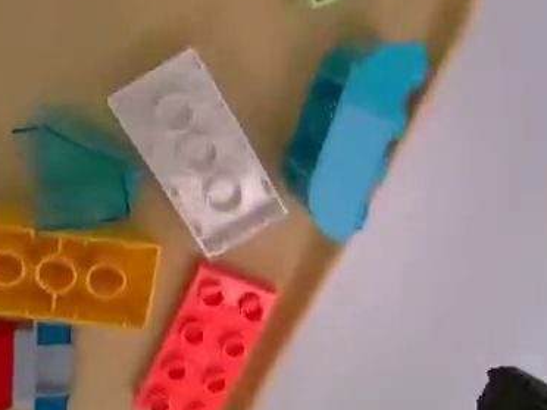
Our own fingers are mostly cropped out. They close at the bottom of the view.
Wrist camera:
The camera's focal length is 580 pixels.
the yellow-orange brick at pixel (x=55, y=272) lateral displacement relative to the gripper (centimeters)	left 4.8
the white brick at pixel (x=197, y=152) forward distance from tips along the gripper's pointing direction (centimeters)	10.2
the yellow-orange brick at pixel (x=55, y=272) depth estimate (centimeters)	18.5
offset from gripper axis to the white brick at pixel (x=197, y=152) (centimeters)	left 0.2, up 0.3
distance from fingertips to the red brick at pixel (x=203, y=346) (centimeters)	11.7
